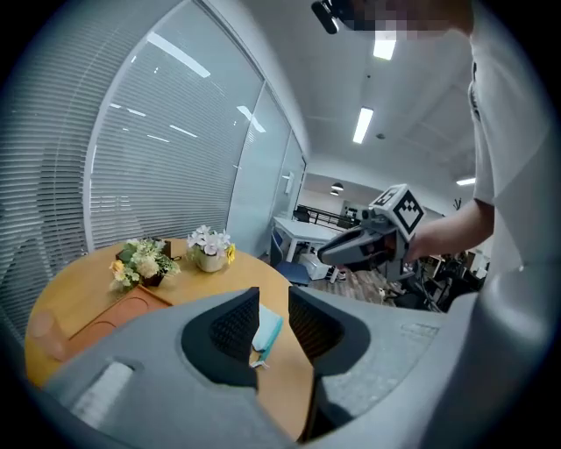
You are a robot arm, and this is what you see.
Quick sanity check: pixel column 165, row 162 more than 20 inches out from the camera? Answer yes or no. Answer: Yes
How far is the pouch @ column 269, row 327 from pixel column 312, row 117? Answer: The distance is about 151.8 inches.
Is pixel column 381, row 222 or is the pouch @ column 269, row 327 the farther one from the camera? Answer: The pouch @ column 269, row 327 lies farther out.
